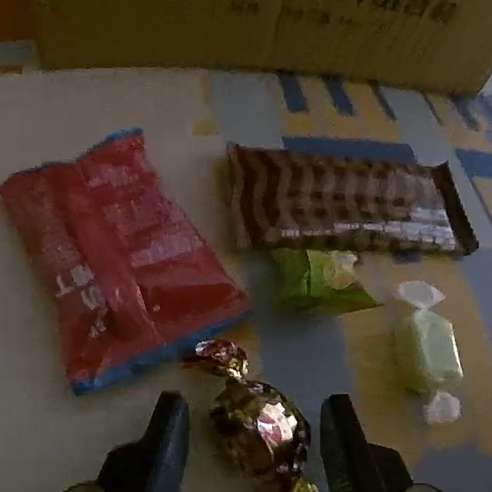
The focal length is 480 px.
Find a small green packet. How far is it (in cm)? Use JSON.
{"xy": [315, 279], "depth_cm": 13.4}
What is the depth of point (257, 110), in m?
0.197
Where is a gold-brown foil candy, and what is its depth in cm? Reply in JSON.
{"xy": [263, 430], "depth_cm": 11.3}
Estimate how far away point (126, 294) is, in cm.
12.7
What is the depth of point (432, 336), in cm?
14.4
